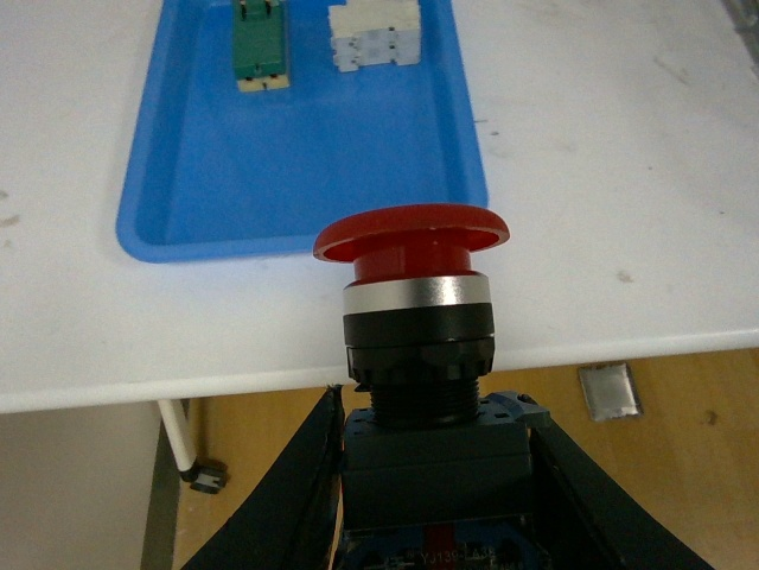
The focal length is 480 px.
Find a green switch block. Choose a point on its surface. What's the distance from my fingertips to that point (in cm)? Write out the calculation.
Where the fingertips would meet: pixel (420, 392), depth ≈ 10.2 cm
Green switch block: pixel (259, 45), depth ≈ 41.9 cm
Ahead = object depth − fingertip depth = 41.9 − 10.2 = 31.7 cm
Right of the fingertips ≈ -11.6 cm
Down from the fingertips ≈ -24.1 cm
Distance = √(ahead² + right² + down²) = √(31.7² + (-11.6)² + (-24.1)²) = 41.5 cm
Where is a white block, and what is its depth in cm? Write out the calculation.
Position in the image: (376, 31)
Edges: (331, 36), (420, 36)
Span in pixels = 420 − 331 = 89 px
True span ≈ 7.8 cm
Depth = focal length × true span / span in pixels = 480 × 7.8 / 89 = 42.1 cm
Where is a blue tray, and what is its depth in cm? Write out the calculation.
Position in the image: (298, 166)
Edges: (135, 131), (473, 131)
Span in pixels = 473 − 135 = 338 px
True span ≈ 26.7 cm
Depth = focal length × true span / span in pixels = 480 × 26.7 / 338 = 37.9 cm
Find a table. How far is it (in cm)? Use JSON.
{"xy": [617, 178], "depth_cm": 37.9}
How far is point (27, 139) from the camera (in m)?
0.42
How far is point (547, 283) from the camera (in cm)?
34.2
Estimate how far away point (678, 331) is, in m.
0.32
